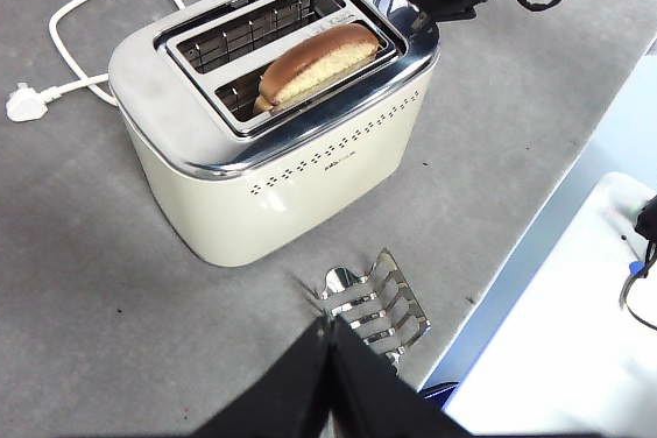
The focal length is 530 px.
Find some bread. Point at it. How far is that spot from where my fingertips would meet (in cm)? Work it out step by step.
Where the fingertips would meet: at (328, 332), depth ~ 13.3 cm
Bread: at (329, 55), depth ~ 39.7 cm
Ahead = object depth - fingertip depth = 39.7 - 13.3 = 26.4 cm
Right of the fingertips ~ 0.0 cm
Down from the fingertips ~ -15.5 cm
Distance = sqrt(ahead**2 + right**2 + down**2) = sqrt(26.4**2 + 0.0**2 + (-15.5)**2) = 30.6 cm
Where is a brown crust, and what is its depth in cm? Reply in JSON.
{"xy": [292, 62], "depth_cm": 39.2}
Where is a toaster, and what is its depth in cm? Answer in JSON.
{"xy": [241, 181], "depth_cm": 36.4}
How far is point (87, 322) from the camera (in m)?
0.476
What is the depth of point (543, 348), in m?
0.506
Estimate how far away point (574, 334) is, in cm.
51.5
